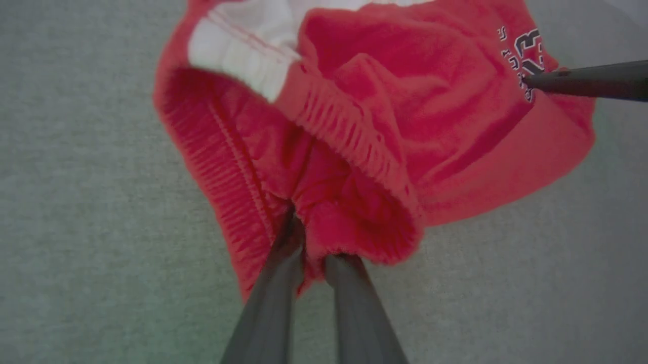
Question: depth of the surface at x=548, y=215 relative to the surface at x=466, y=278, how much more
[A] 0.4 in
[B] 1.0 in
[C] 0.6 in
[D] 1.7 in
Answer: [B] 1.0 in

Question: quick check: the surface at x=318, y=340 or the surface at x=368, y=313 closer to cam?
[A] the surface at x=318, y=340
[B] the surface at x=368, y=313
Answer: [B] the surface at x=368, y=313

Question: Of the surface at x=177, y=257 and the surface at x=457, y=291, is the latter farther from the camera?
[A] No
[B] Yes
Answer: [B] Yes

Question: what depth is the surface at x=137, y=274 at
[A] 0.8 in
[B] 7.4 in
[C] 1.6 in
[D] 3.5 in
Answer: [D] 3.5 in

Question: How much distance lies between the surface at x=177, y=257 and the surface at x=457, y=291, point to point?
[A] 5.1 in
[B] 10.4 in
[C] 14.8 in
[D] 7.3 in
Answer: [A] 5.1 in

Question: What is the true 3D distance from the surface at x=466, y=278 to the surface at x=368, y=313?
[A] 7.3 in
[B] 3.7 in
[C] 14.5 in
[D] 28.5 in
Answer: [B] 3.7 in

